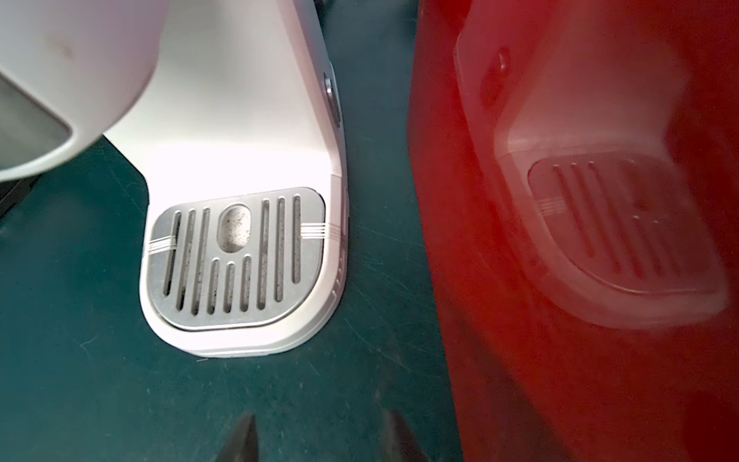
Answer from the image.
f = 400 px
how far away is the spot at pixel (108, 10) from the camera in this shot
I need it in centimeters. 7.4 cm
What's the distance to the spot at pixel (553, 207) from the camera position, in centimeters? 21.4 cm
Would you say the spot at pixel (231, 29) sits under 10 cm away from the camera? no
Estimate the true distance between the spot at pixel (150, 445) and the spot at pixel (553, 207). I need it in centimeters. 23.4 cm
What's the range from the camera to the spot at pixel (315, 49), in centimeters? 19.5 cm
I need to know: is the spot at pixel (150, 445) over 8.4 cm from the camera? yes
